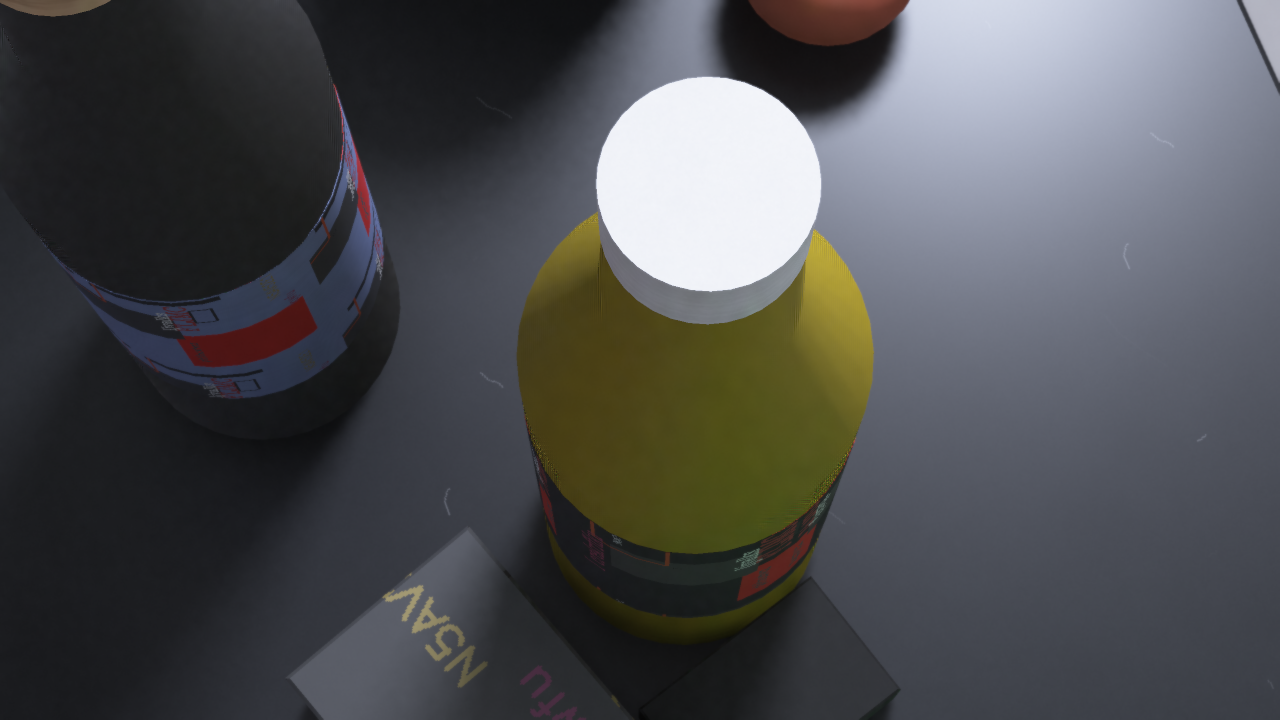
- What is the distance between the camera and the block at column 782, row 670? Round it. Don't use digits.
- Fifty-five centimetres.
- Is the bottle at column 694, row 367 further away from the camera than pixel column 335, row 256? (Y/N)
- N.
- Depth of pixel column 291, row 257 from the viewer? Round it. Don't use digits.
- Forty-seven centimetres.
